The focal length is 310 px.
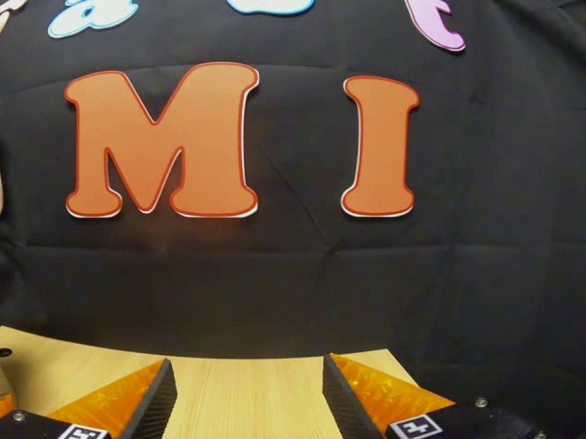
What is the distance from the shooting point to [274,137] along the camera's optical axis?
48.0 cm

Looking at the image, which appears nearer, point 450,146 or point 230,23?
point 230,23

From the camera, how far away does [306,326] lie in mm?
577

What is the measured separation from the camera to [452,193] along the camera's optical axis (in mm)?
560

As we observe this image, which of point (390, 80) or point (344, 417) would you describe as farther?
point (390, 80)

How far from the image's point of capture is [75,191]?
0.433 meters

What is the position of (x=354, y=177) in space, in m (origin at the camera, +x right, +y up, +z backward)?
(0.111, 0.085, -0.518)

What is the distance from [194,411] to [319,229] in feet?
1.410

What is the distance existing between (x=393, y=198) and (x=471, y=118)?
30.1 cm

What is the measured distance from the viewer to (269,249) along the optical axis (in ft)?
1.705

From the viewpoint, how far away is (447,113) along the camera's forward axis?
0.531 metres

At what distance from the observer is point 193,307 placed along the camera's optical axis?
529 millimetres

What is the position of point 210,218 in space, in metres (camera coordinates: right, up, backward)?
(-0.138, 0.003, -0.488)

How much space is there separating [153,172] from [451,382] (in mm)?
972

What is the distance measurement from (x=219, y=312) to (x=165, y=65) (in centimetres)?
53.5

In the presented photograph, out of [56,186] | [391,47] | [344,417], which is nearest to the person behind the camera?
[344,417]

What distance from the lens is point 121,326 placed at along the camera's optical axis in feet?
1.701

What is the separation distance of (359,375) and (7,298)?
0.803 metres

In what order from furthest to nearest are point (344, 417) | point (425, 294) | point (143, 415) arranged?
1. point (425, 294)
2. point (344, 417)
3. point (143, 415)

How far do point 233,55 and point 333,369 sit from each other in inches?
20.85

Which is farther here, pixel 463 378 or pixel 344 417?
pixel 463 378

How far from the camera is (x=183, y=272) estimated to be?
505 millimetres

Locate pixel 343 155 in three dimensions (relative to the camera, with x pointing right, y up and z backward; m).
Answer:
(0.091, 0.126, -0.508)
